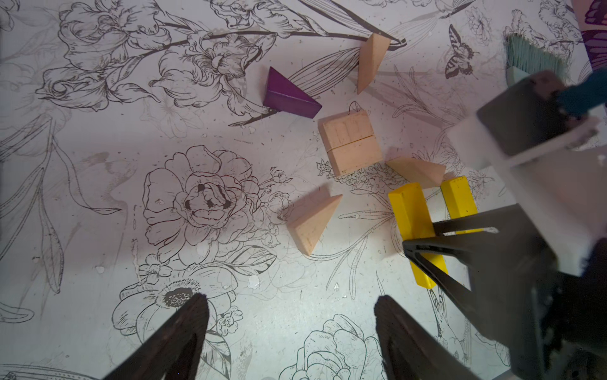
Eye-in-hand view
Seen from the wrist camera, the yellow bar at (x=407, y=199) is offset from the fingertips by 0.108 meters right.
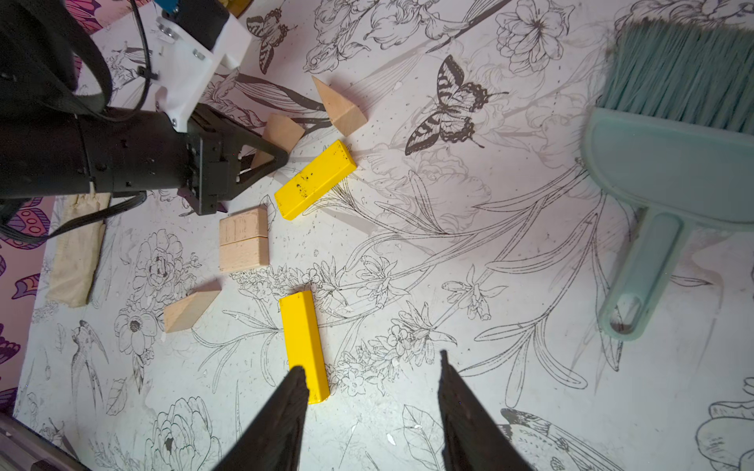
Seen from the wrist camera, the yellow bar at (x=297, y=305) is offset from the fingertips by 0.072 meters left.
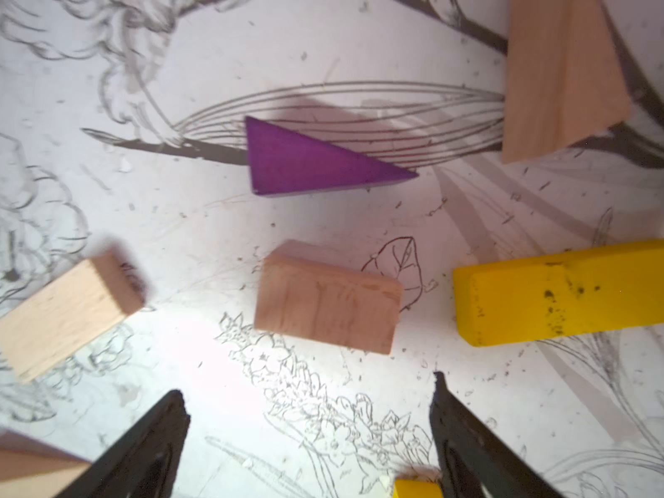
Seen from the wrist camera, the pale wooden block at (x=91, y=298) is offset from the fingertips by 0.095 meters left.
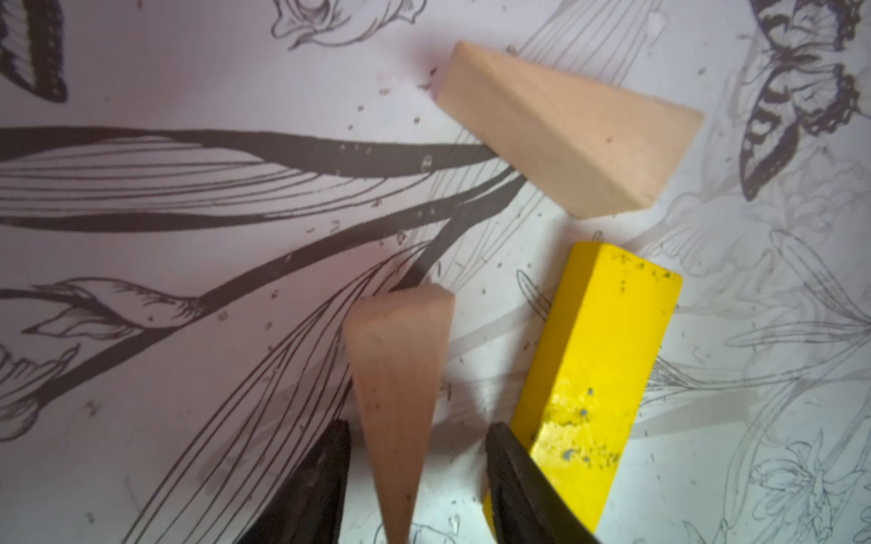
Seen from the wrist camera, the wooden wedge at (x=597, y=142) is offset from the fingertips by 0.042 meters right.
